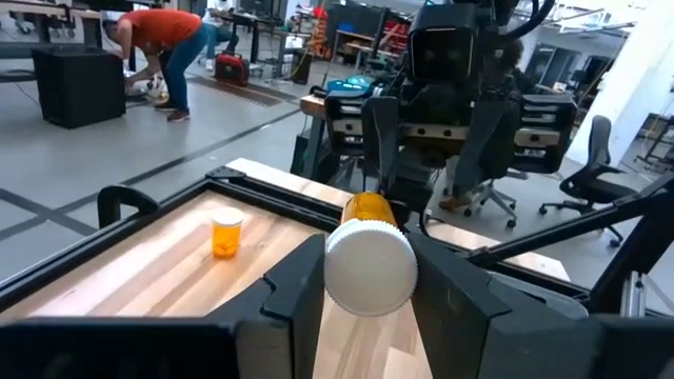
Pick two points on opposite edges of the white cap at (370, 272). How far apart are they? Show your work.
Physical size ≈ 2.7 cm
Endpoints: (370, 220), (370, 316)
Size in pixels = 316 - 220 = 96 px
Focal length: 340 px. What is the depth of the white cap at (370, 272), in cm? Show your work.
Depth = focal length · physical size / size in pixels = 340 · 2.7 / 96 = 9.6 cm
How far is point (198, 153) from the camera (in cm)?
284.4
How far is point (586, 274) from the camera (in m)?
2.27
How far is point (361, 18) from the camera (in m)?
4.40
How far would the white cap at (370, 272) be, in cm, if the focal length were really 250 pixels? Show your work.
Depth = focal length · physical size / size in pixels = 250 · 2.7 / 96 = 7.0 cm
